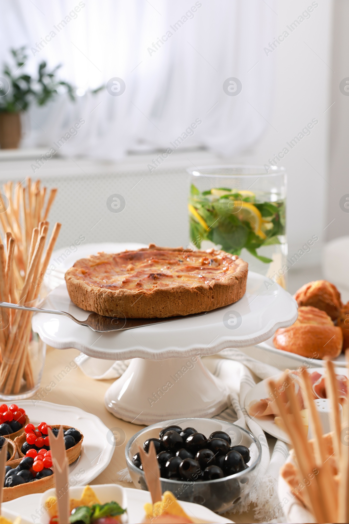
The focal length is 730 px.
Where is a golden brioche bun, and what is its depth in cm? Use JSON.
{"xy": [311, 335], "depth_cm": 99.5}
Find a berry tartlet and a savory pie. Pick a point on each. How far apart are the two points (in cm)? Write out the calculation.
Berry tartlet: at (43, 442), depth ~ 79.9 cm
Savory pie: at (156, 281), depth ~ 95.6 cm
Difference across the image ~ 21.0 cm
Depth difference = 95.6 - 79.9 = 15.7 cm
Straight-line distance = sqrt(difference across the image**2 + depth difference**2) = sqrt(21.0**2 + 15.7**2) = 26.2 cm
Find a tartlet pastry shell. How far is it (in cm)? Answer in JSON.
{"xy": [69, 452], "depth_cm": 78.1}
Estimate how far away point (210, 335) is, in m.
0.822
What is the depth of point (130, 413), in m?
0.910
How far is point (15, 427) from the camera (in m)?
0.842
